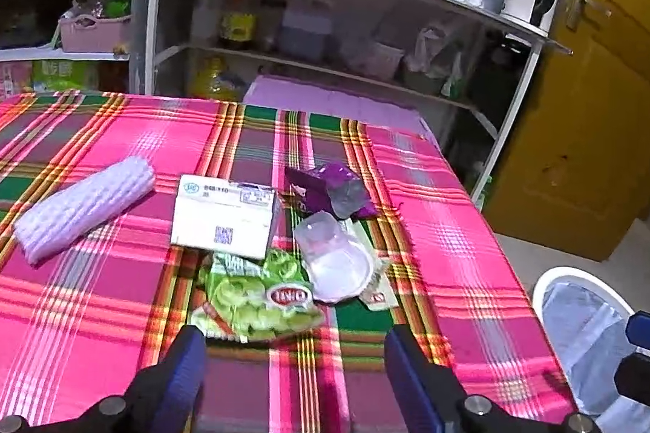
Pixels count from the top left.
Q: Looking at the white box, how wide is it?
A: 3.6 cm
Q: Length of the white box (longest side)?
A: 5.3 cm
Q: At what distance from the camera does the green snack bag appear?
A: 17.9 cm
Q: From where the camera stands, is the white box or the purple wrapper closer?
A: the white box
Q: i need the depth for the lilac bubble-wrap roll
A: 21.3 cm
